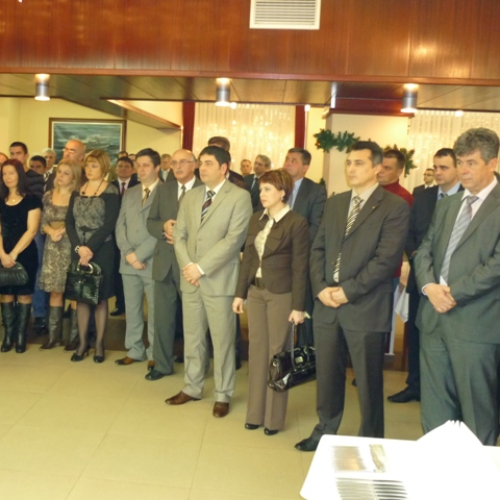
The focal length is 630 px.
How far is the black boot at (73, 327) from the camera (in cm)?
579.6
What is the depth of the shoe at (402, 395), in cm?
484.9
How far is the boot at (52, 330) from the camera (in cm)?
579.1
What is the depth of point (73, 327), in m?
5.741
